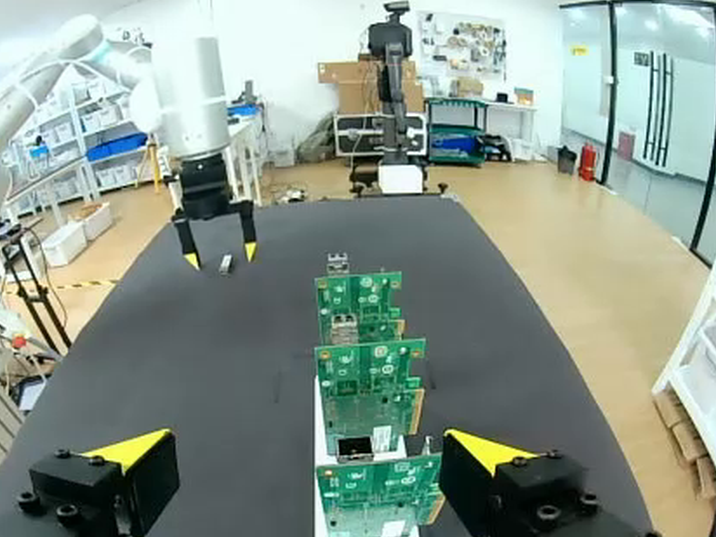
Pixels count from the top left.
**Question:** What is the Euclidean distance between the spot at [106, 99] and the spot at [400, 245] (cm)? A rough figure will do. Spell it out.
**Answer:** Four hundred ninety centimetres.

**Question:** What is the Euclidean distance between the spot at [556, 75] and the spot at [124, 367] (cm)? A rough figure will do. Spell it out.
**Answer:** Five hundred twenty-four centimetres.

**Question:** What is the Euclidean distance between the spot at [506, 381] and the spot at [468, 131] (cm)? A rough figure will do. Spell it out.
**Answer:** Three hundred ninety-two centimetres.

